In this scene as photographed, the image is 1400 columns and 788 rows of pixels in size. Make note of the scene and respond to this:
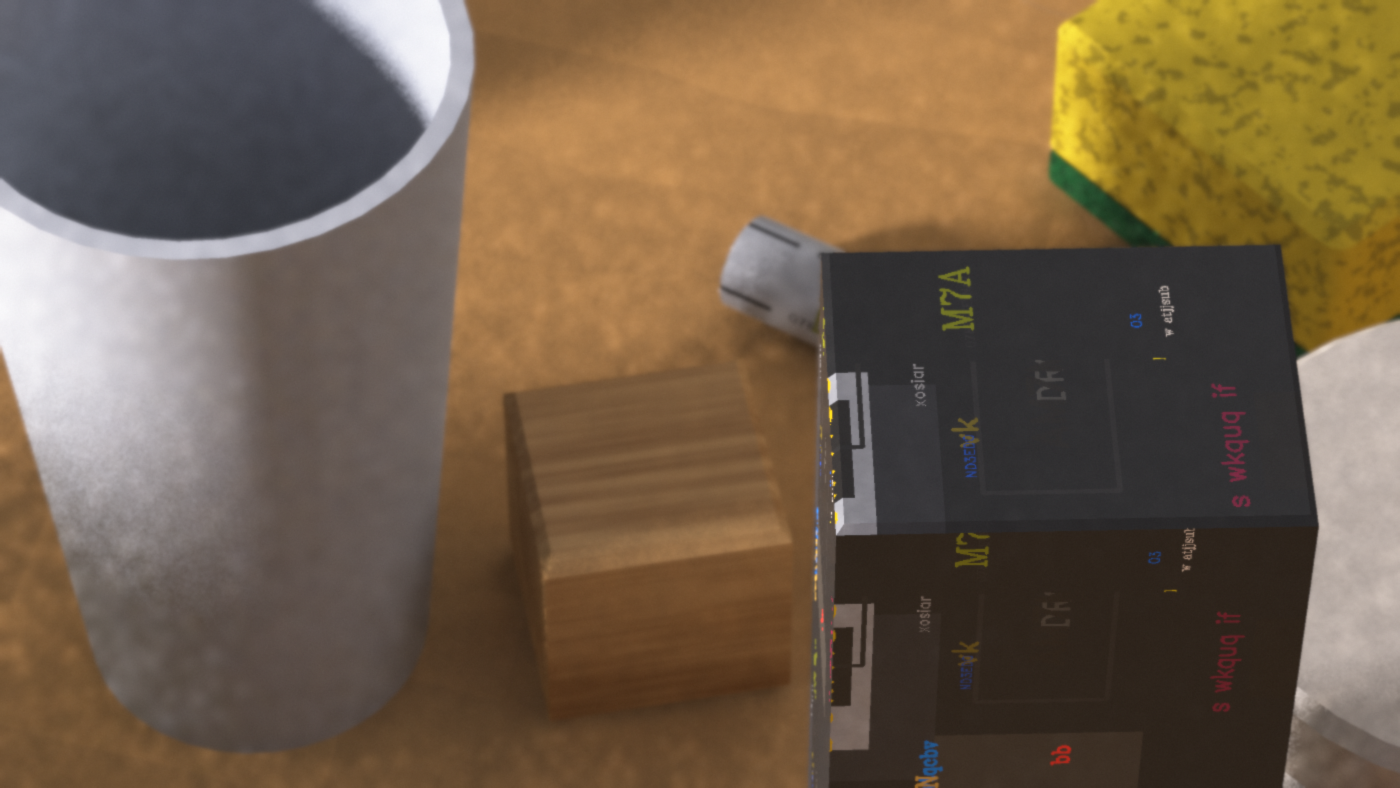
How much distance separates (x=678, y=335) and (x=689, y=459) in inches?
2.47

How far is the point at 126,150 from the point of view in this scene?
2.222 feet

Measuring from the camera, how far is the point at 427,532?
688 mm

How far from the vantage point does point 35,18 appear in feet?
2.142

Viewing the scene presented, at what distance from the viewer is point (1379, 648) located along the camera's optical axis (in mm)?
589

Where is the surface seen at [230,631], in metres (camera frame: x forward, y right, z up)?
(0.675, -0.062, -0.031)

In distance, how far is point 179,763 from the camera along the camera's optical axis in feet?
2.291

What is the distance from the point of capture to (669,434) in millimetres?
693

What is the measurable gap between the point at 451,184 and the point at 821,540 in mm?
121

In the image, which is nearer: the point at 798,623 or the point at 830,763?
the point at 830,763

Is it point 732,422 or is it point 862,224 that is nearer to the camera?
point 732,422

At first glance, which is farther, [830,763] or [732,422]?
[732,422]

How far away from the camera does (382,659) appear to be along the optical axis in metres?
0.695

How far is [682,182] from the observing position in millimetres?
771

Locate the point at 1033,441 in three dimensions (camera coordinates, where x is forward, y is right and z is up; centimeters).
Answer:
(49.9, 3.2, -0.5)

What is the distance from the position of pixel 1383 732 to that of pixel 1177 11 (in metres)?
0.192

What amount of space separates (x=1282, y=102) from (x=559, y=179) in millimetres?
111
